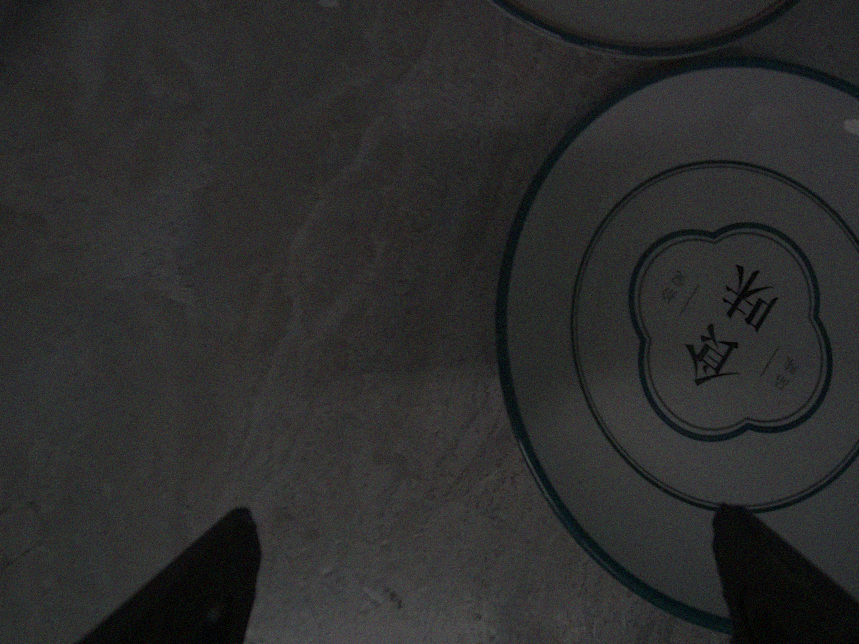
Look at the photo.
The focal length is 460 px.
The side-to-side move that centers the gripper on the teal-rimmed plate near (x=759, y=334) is 11.5 centimetres to the right.
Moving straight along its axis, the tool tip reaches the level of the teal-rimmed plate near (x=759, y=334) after 9.5 centimetres.
